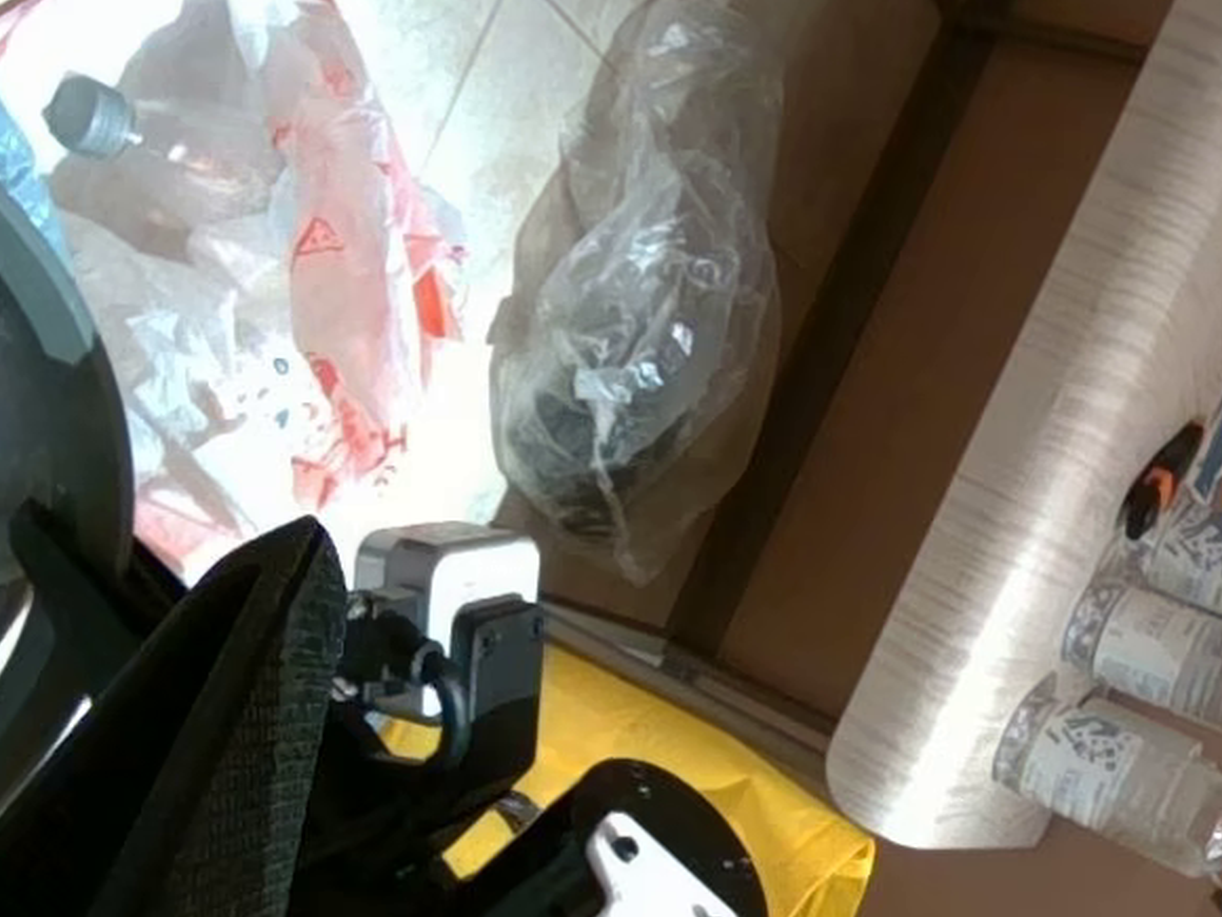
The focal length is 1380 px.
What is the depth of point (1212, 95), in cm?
75.7
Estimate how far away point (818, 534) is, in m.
1.223
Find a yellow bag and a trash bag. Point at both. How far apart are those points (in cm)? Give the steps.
Yellow bag: at (603, 717), depth ≈ 86.7 cm
Trash bag: at (631, 376), depth ≈ 84.3 cm
Difference across the image ≈ 21.2 cm
Depth difference = 86.7 − 84.3 = 2.4 cm
Distance = √(difference across the image² + depth difference²) = √(21.2² + 2.4²) = 21.3 cm
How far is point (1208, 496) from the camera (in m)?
1.045
